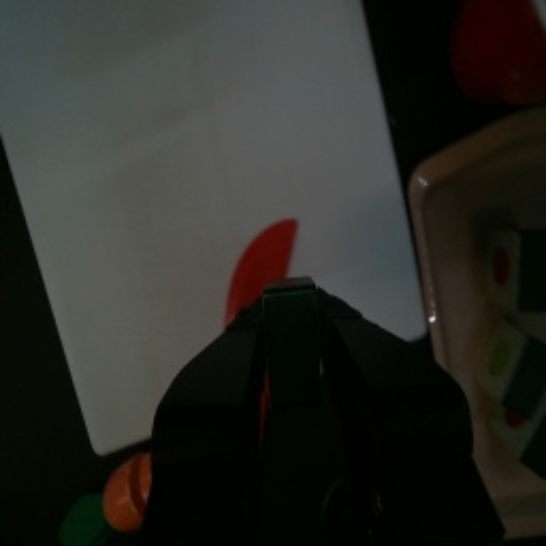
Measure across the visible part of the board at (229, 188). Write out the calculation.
Physical span ≈ 28.3 cm
Edges: (30, 231), (393, 153)
Span in pixels = √((393 − 30)² + (231 − 153)²) = 371 px
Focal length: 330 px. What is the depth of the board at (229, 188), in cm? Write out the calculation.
Depth = focal length × physical span ÷ span in pixels = 330 × 28.3 ÷ 371 = 25.2 cm
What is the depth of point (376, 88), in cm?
23.4
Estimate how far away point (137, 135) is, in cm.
25.0
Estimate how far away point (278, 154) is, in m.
0.243
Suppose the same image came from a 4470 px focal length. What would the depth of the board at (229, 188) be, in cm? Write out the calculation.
Depth = focal length × physical span ÷ span in pixels = 4470 × 28.3 ÷ 371 = 341.0 cm
